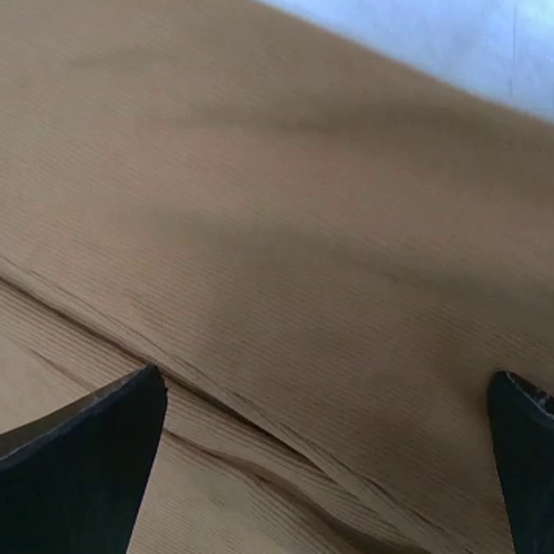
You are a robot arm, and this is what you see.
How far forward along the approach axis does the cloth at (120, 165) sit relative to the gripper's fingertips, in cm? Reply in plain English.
Only counting the approach direction, the cloth at (120, 165) is forward of the fingertip plane by 5.6 cm.
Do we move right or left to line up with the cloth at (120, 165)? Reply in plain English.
To bring the tool in line with the cloth at (120, 165), nudge it left.
